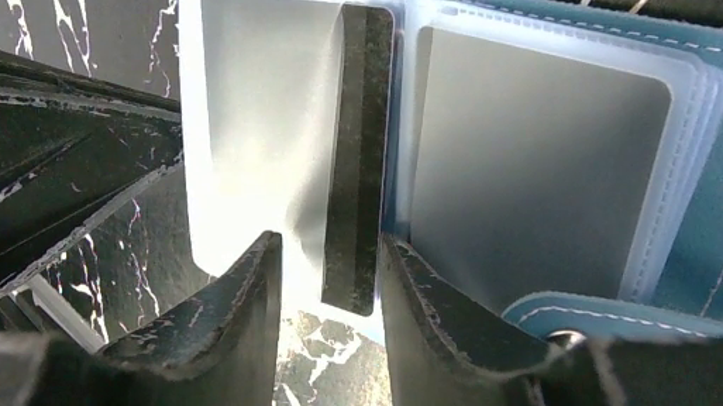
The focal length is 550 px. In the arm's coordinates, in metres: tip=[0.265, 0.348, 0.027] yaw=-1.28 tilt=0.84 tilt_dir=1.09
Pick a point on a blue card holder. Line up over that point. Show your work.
Blue card holder: at (705, 295)
Where the gripper would land: (343, 244)
Offset right in the picture ≈ 0.084 m
Offset up in the picture ≈ 0.010 m (measured parallel to the ground, though from here the point appears below the landing spot)
Picture right, in the arm's axes = (cos(yaw), sin(yaw)) = (cos(-1.28), sin(-1.28)) = (0.287, -0.958)
Picture up, in the arm's axes = (-sin(yaw), cos(yaw)) = (0.958, 0.287)
Move = offset right × picture right + offset up × picture up = 0.084 × (0.287, -0.958) + 0.010 × (0.958, 0.287) = (0.034, -0.078) m
Target = tip + move = (0.265, 0.348) + (0.034, -0.078) = (0.299, 0.270) m
Length of the move = √(0.034² + (-0.078)²) = 0.085 m
Lined up already (within 0.02 m)? 0.085 ≥ 0.02, so no
